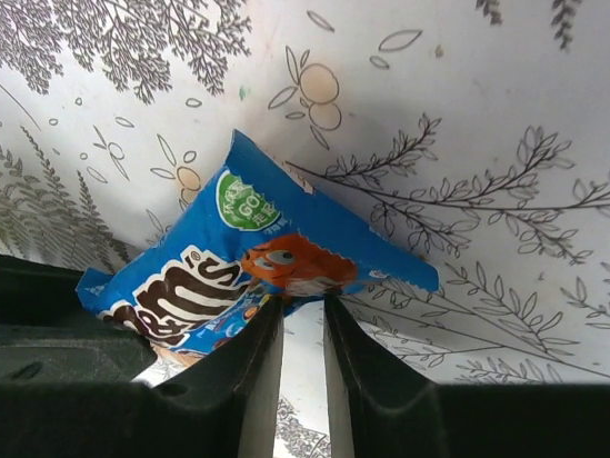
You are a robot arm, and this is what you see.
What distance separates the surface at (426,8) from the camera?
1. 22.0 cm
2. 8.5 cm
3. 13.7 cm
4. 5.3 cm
2.
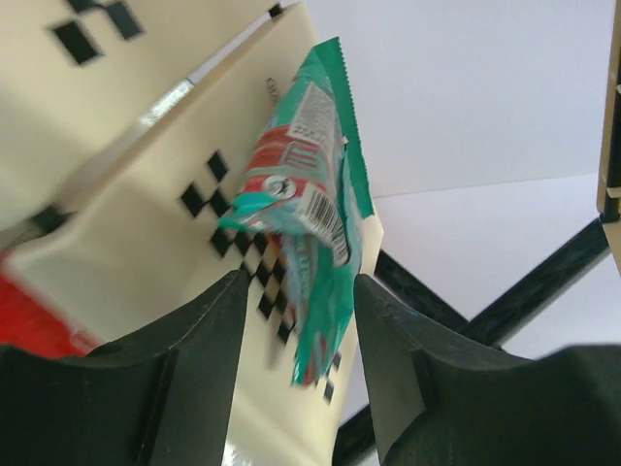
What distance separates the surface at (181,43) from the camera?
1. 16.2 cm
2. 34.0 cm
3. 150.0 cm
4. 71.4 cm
1.
